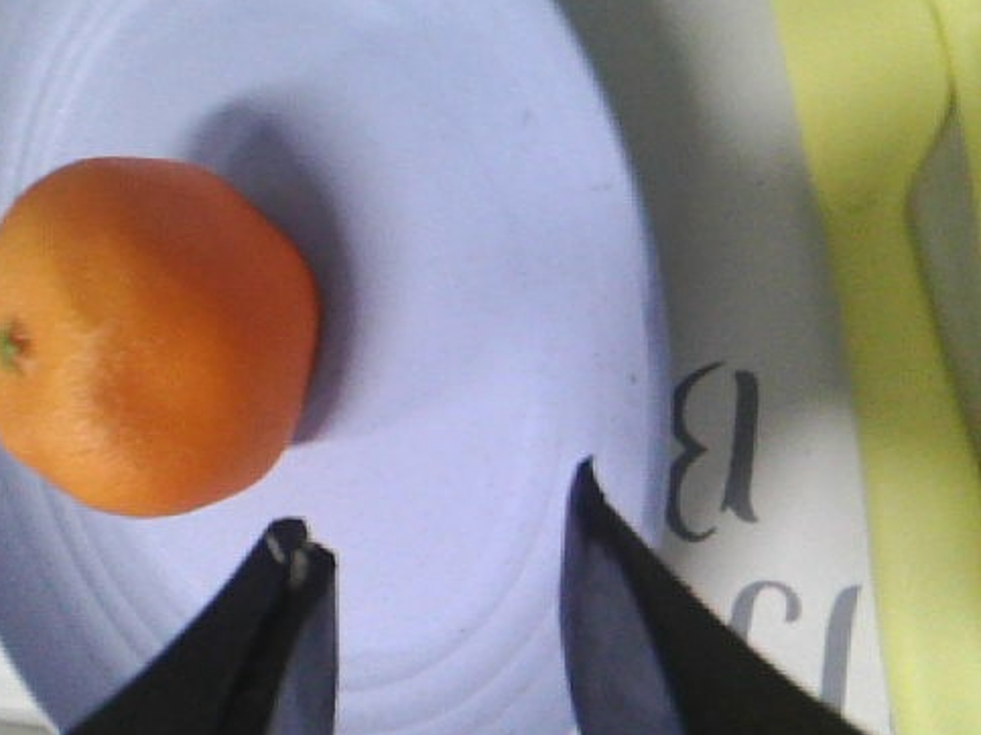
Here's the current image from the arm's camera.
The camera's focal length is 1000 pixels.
Q1. You're looking through the wrist camera. How would you move to aim straight at the plate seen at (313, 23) (cm)? Round it.
A1. 3 cm to the left; 5 cm up

Q2. Q: in the gripper's frame, how should the end effector translate to align with the orange (cm)? Round it.
A2. 5 cm to the left; 1 cm up

Q3. Would the gripper still be short of the orange after advancing 3 cm in the direction it points? (Y/N)
A3. Y

